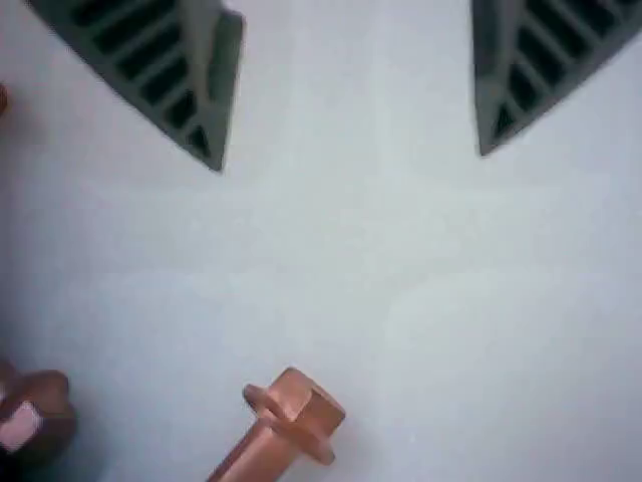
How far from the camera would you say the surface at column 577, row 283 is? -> 20.4 cm.
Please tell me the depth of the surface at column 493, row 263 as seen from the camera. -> 20.2 cm.
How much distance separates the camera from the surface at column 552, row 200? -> 19.3 cm.
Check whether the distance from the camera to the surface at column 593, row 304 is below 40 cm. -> Yes.
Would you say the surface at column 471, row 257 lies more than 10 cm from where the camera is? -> Yes.
